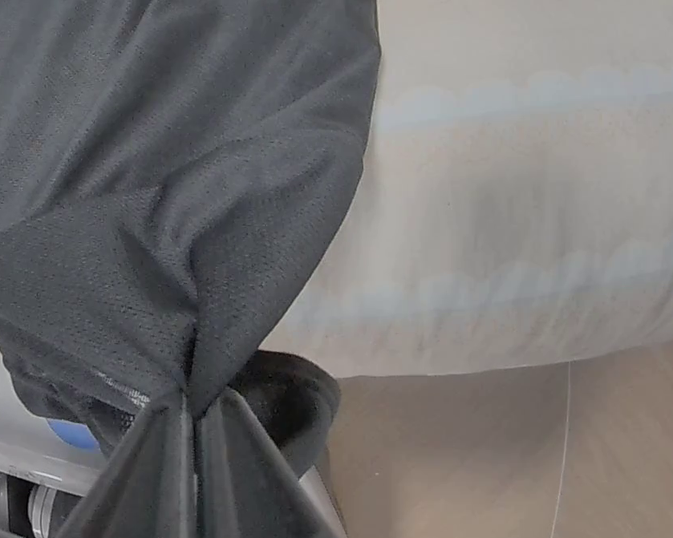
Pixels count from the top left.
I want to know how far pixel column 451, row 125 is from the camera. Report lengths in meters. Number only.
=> 0.175
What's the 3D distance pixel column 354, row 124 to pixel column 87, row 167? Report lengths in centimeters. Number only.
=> 11.8
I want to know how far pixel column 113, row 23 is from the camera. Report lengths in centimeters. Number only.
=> 16.5
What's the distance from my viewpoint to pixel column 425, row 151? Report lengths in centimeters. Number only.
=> 17.4
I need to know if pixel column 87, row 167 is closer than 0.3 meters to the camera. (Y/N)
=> Y
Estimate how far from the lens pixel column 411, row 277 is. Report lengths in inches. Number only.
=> 6.9
